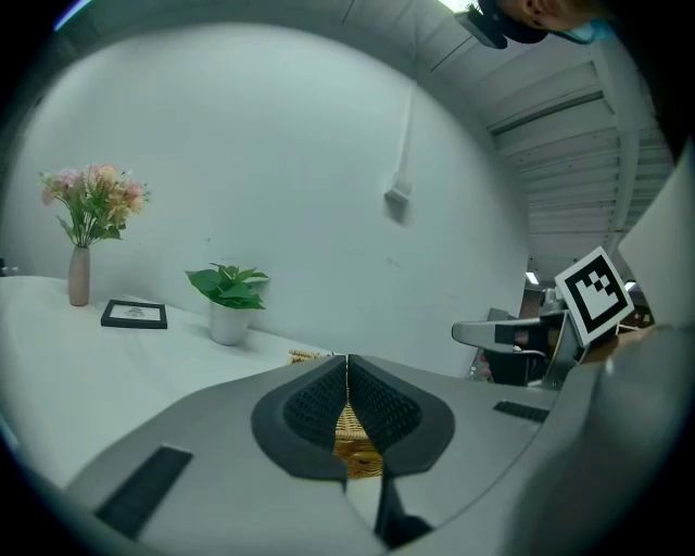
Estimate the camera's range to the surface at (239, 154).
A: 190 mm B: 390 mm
B
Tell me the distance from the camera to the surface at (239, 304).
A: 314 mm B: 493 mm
A
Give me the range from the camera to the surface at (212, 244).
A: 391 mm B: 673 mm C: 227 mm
A
